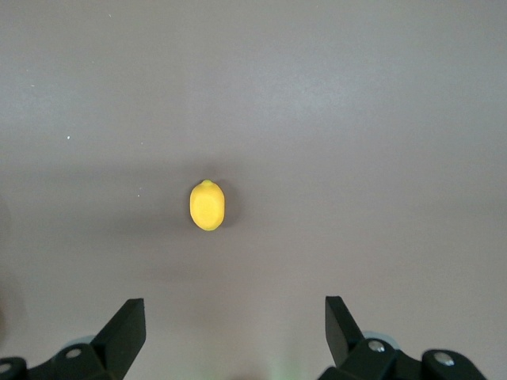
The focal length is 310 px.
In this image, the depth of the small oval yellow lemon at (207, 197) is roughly 20.2 in.
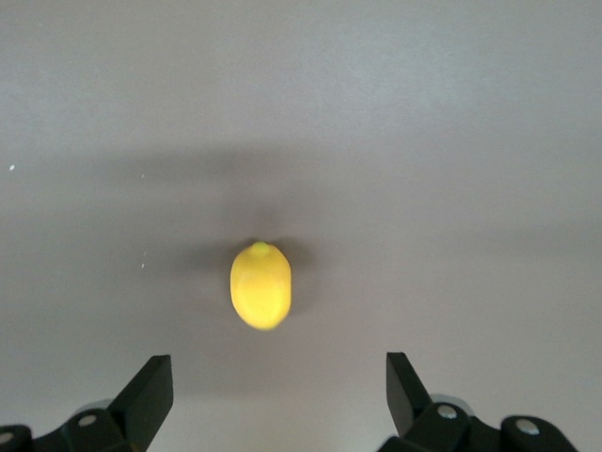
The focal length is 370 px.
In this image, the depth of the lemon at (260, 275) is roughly 13.3 in.
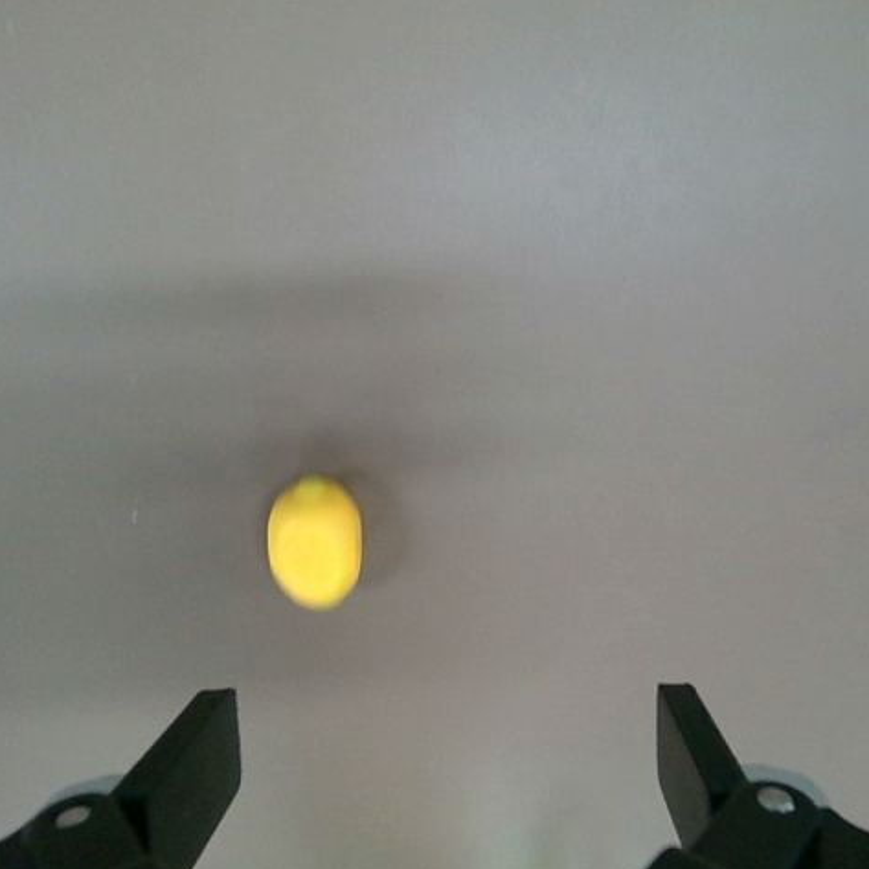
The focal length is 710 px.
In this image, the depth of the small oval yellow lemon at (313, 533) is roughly 17.8 in.
